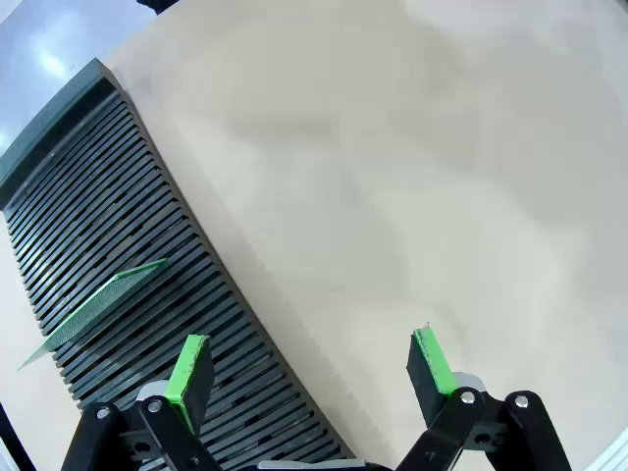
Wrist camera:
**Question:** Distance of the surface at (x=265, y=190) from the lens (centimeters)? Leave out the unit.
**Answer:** 25.9

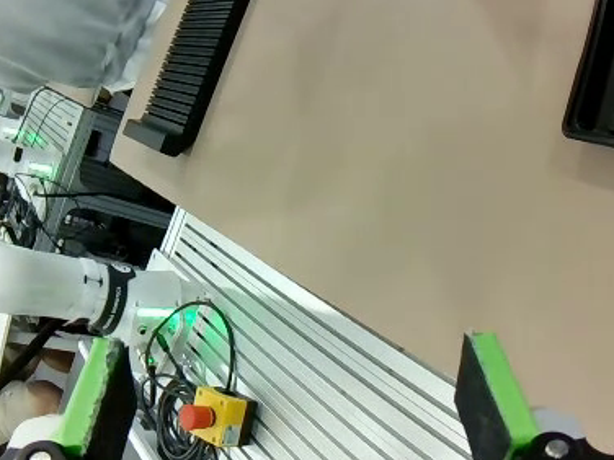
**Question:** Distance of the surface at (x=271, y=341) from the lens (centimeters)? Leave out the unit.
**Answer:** 85.8

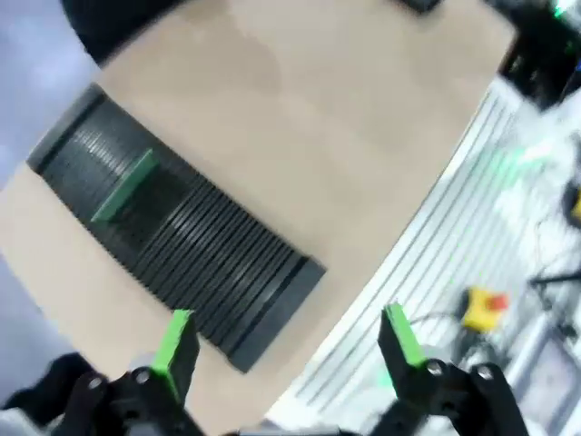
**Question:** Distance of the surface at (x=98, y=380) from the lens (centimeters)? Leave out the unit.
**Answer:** 9.0

